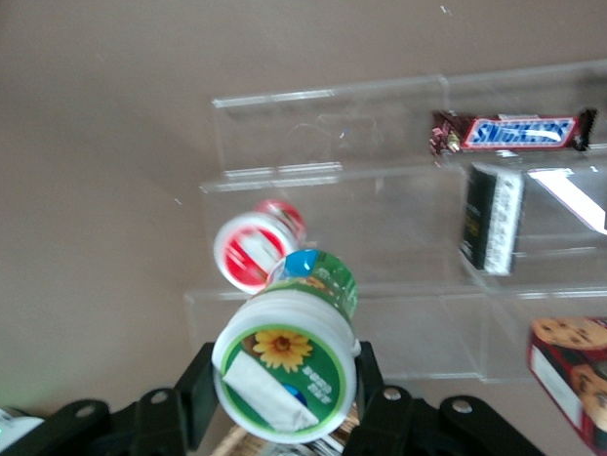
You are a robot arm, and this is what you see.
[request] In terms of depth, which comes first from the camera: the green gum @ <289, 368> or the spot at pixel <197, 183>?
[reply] the green gum @ <289, 368>
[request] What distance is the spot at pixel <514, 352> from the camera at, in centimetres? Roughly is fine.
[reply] 29 cm
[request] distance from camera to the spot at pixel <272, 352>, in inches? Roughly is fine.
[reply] 5 in
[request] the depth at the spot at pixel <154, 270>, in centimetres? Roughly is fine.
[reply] 47 cm
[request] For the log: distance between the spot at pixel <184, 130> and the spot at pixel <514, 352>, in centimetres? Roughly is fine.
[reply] 38 cm
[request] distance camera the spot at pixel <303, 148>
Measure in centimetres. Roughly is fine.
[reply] 41 cm
